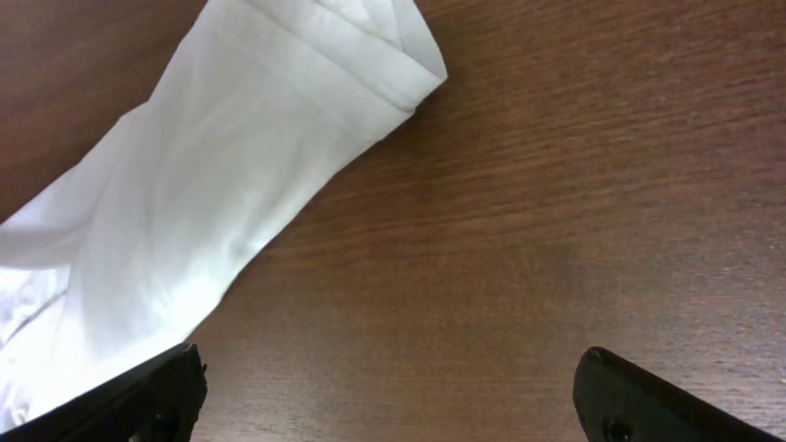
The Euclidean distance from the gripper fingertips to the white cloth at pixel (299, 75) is 151 mm.
